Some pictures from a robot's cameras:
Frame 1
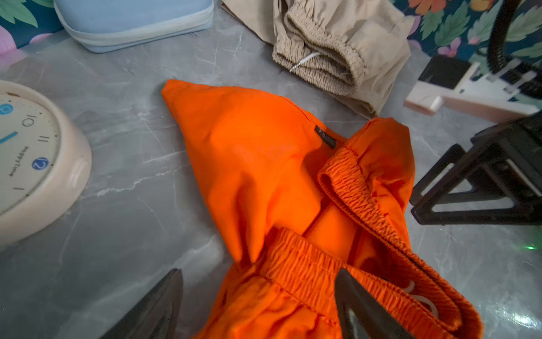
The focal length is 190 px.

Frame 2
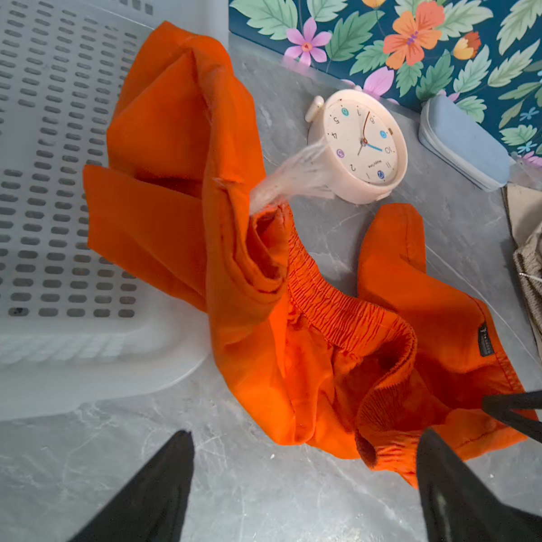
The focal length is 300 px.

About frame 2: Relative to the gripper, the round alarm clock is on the right.
